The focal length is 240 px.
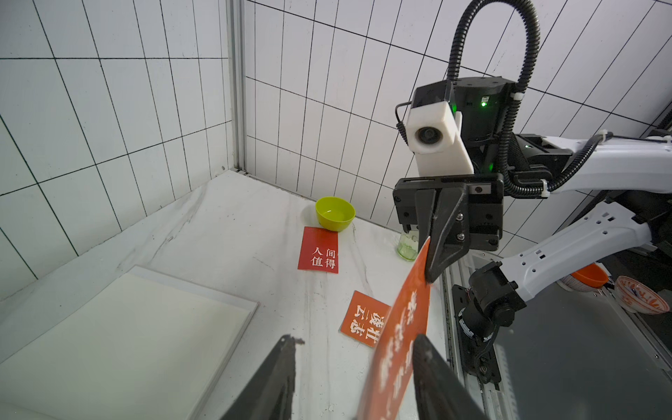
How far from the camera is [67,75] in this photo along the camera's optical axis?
0.36m

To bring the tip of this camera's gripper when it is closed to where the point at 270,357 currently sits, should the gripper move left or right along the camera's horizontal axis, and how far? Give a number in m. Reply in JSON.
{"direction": "left", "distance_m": 0.026}

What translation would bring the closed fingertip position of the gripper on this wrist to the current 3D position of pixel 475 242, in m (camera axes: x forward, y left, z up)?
(0.140, -0.127, 0.021)

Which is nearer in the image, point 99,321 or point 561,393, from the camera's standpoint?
point 99,321

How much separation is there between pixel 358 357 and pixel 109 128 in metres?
0.60

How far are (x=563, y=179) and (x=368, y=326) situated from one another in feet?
1.22

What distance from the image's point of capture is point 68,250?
43.1 centimetres

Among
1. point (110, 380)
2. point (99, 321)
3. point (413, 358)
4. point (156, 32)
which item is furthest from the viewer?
point (156, 32)

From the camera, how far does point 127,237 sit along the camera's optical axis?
483 mm

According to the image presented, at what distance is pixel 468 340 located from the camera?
476 millimetres

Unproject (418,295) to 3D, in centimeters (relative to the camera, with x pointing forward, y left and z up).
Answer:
(16.6, -4.9, -5.6)

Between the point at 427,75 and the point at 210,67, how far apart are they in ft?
1.80

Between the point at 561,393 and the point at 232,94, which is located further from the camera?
the point at 232,94

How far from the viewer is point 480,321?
459mm

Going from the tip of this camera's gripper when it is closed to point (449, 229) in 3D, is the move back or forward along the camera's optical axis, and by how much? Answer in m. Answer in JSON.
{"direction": "forward", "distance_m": 0.107}

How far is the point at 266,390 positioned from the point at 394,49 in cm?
65.8

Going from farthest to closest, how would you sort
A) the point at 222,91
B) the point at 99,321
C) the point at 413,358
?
1. the point at 222,91
2. the point at 99,321
3. the point at 413,358

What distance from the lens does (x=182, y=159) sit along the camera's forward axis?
618 millimetres

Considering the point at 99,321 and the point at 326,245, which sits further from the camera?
the point at 326,245

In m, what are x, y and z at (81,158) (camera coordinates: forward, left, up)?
(0.415, 0.469, 0.086)

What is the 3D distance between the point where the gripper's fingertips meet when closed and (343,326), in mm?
382

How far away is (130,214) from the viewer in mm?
524

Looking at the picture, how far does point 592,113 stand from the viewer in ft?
1.70

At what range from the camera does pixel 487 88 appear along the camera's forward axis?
0.769 feet

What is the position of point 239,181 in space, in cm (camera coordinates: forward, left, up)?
(72.6, 33.1, 8.5)

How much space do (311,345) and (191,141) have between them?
57.0 centimetres

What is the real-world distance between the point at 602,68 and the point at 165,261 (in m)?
0.95
